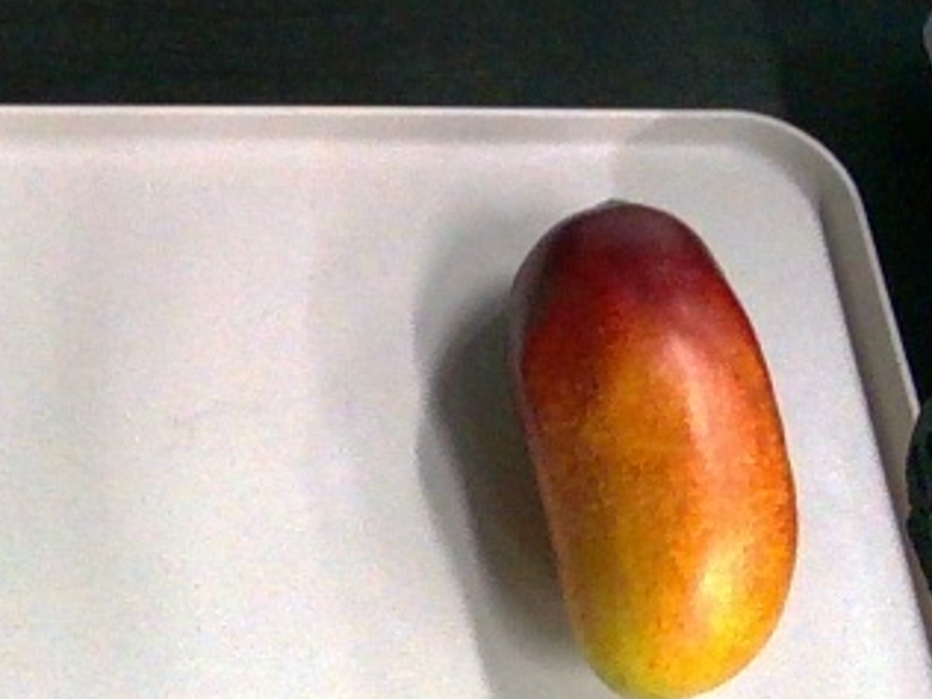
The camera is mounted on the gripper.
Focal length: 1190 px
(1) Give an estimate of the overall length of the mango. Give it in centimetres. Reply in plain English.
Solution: Estimated 11.4 centimeters.
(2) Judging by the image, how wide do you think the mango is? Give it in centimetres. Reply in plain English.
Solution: About 5.7 centimeters.
